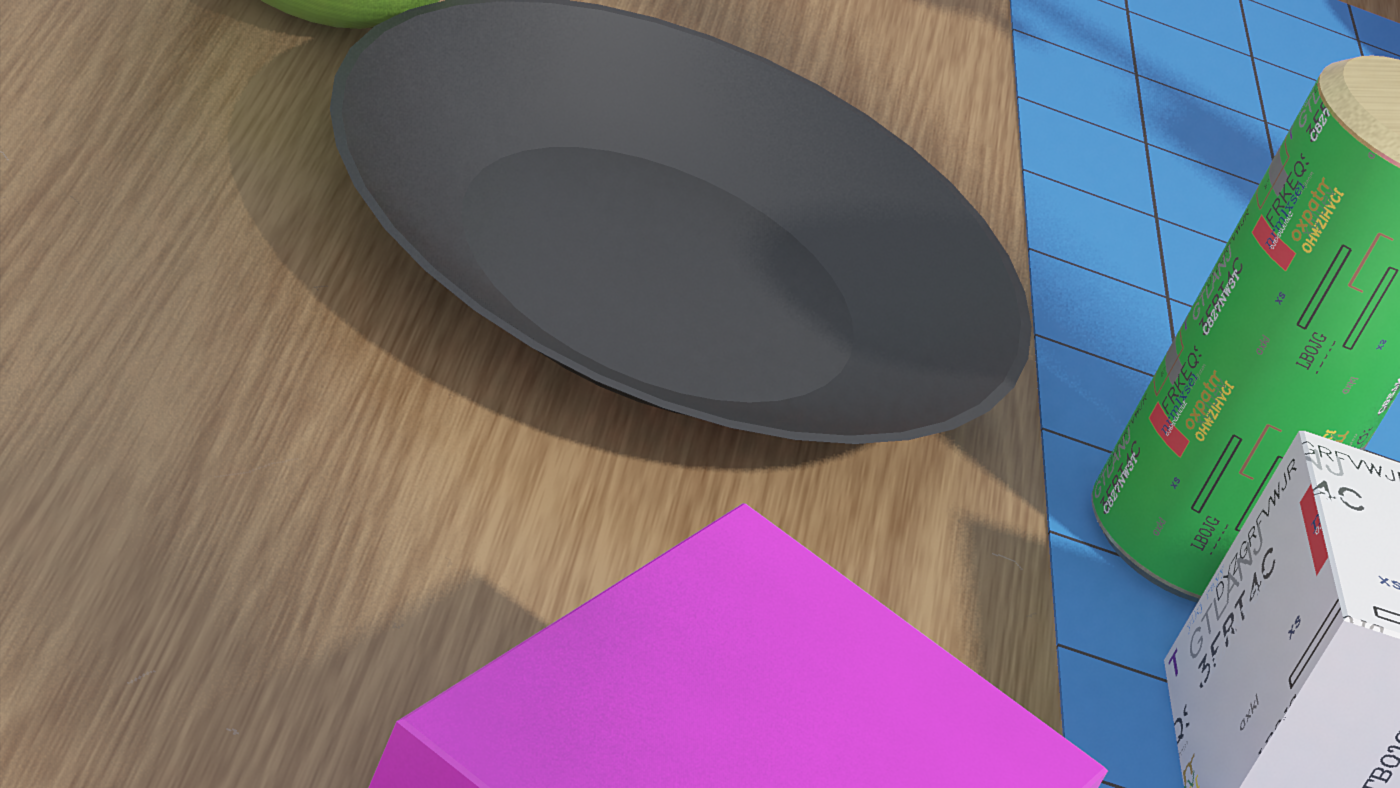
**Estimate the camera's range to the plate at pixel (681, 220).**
84.2 cm

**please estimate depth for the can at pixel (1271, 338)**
74.8 cm

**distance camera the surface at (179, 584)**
65.8 cm

